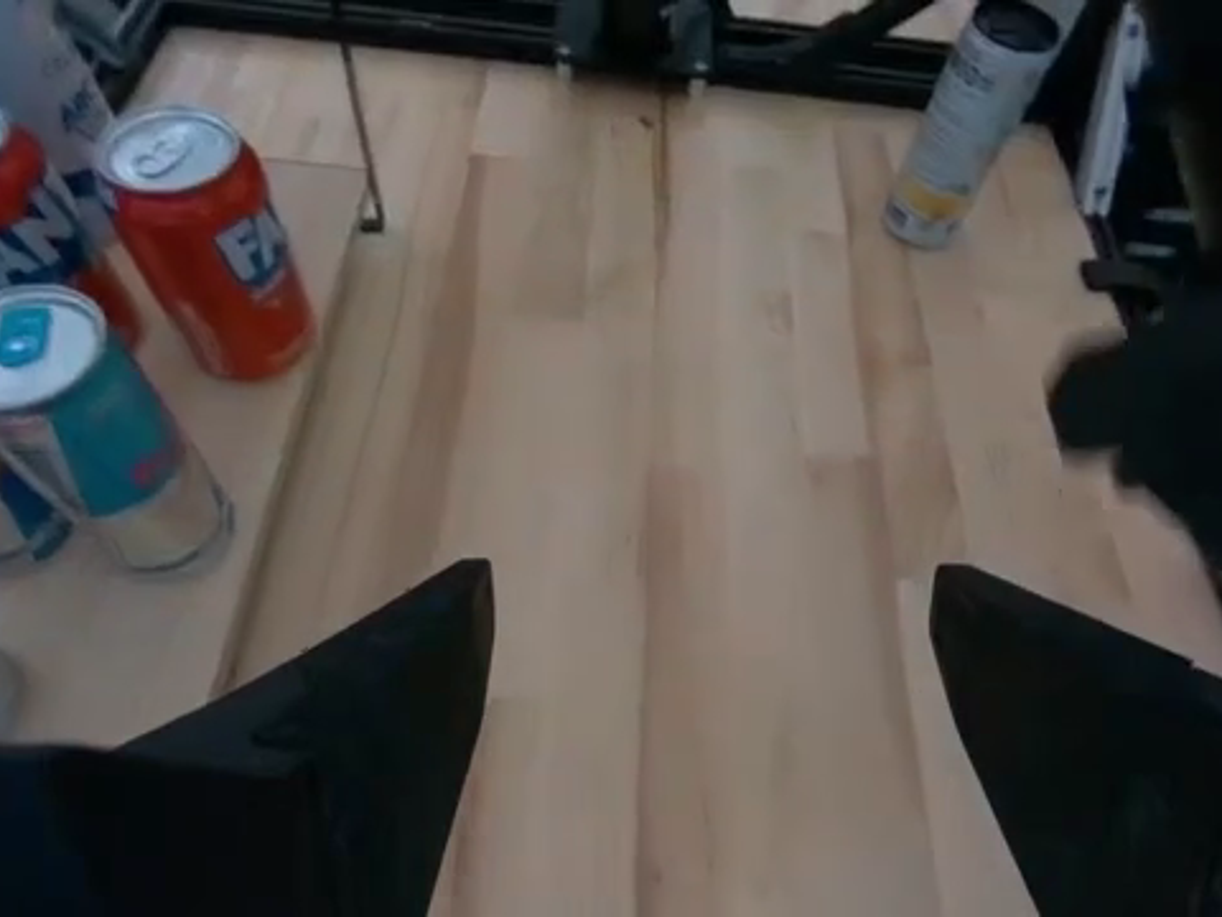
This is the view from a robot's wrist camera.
How far from the camera would you say the can at (182, 169) is? I need it in inches. Round it. Spell it out.
=> thirteen inches
how long the can at (182, 169) in real life
I need it in inches. Round it. Spell it out.
=> five inches
is the can at (182, 169) over 1.8 inches wide
True or false?
=> true
